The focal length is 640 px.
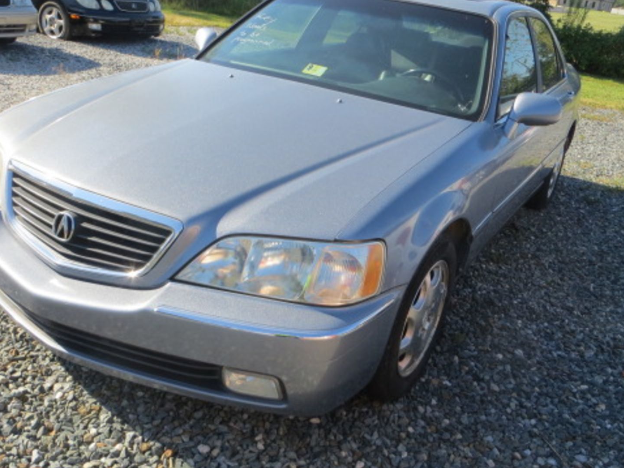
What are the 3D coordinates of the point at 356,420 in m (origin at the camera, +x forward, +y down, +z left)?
(2.60, 0.76, -0.18)

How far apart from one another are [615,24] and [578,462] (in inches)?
811

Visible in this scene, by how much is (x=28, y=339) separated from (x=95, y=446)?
75cm

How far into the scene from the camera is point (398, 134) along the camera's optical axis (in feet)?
9.23

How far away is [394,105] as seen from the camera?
3.14 metres

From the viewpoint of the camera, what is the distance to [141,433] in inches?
95.2

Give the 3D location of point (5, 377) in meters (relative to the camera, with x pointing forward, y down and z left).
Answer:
(2.61, 0.58, 1.24)

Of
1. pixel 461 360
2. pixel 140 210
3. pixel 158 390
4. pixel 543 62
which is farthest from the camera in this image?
pixel 543 62

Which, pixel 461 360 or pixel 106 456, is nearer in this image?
pixel 106 456

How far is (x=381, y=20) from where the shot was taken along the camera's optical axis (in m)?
3.57

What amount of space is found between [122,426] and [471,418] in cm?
143

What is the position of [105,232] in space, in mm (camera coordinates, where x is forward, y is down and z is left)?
(2202, -5, 705)

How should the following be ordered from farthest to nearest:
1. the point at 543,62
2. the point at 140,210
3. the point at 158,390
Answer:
the point at 543,62, the point at 158,390, the point at 140,210

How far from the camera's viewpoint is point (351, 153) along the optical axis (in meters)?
2.59

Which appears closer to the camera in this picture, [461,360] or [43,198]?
[43,198]

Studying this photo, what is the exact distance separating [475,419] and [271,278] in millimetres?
1216

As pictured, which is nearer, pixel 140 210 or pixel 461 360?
pixel 140 210

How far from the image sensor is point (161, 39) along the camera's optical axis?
11856 mm

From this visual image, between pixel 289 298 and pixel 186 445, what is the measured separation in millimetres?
749

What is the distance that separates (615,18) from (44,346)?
2686cm

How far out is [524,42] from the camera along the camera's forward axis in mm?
3996

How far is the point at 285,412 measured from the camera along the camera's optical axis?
87.0 inches

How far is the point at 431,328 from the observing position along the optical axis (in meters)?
2.90
